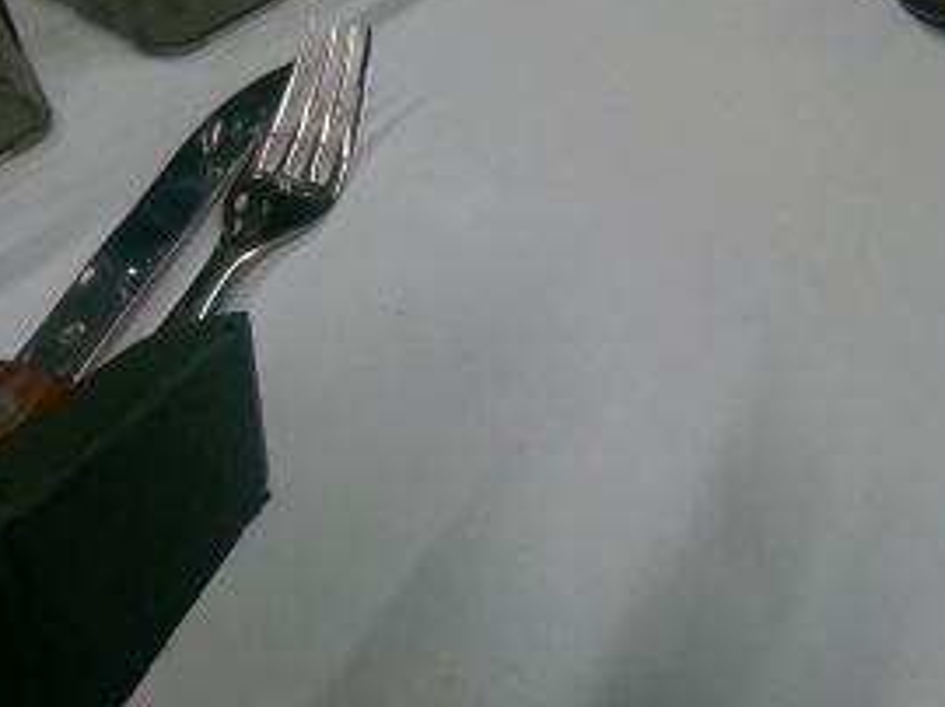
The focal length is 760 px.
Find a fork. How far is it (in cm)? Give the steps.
Location: (288, 187)
Endpoints: (246, 168), (331, 209)
Apparent size = sqrt((331 - 246)^2 + (209 - 168)^2) = 94 px
Actual size ≈ 2.3 cm
Distance from the camera = focal length * actual size / apparent size = 760 * 2.3 / 94 = 18.6 cm
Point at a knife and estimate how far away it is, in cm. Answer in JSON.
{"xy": [33, 379], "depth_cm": 13.0}
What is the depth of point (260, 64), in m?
0.21
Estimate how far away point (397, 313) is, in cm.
16.2
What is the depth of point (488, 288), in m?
0.17
